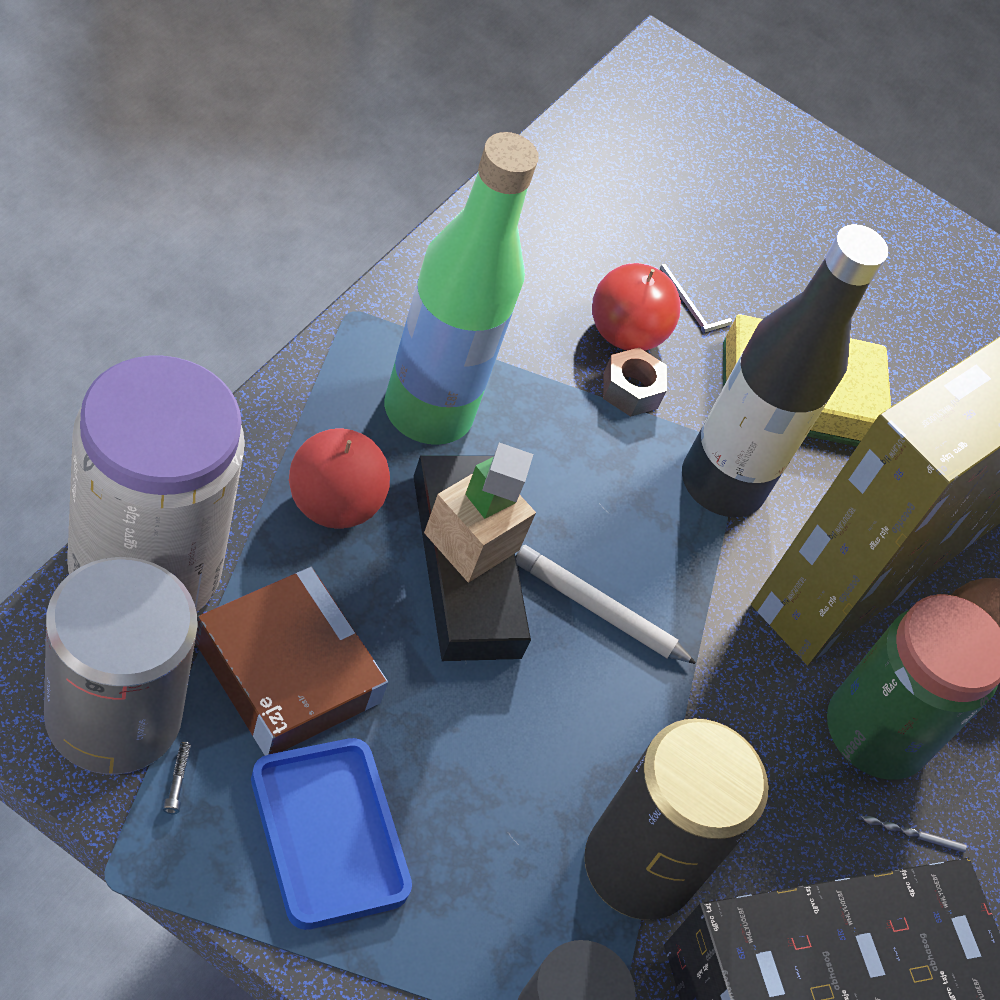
distance the can near (675,818) and the cube near (507,472)
A rough figure will do. Tell me briefly.
Looks like 0.22 metres.
distance the jar near (156,470) and the box near (289,661)
A rough figure will do. Tell me briefly.
Looks like 0.15 metres.
distance the spot at pixel (54,495) and the spot at pixel (227,987)
A rough figure will do. Tell me briefly.
Looks like 0.54 metres.
distance the spot at pixel (315,149) and the spot at pixel (604,465)
A rough figure will do. Tell me briefly.
Looks like 1.11 metres.
distance the spot at pixel (349,884) and the spot at pixel (747,321)
A rough figure will do. Tell me briefly.
Looks like 0.49 metres.
How far away does the box near (289,661) sit from the point where this was shot? A rough figure will do. Tell me briefly.
0.95 metres, roughly.
